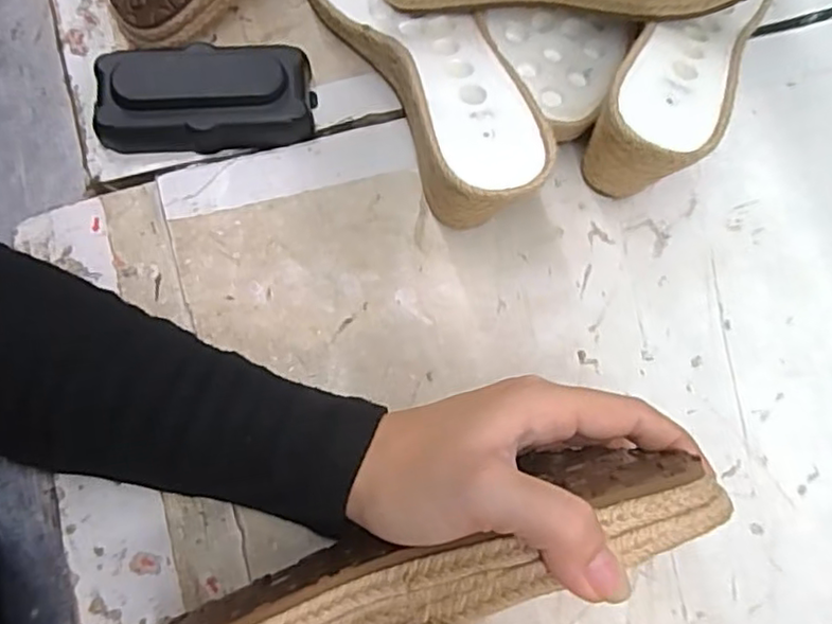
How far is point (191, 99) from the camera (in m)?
0.33
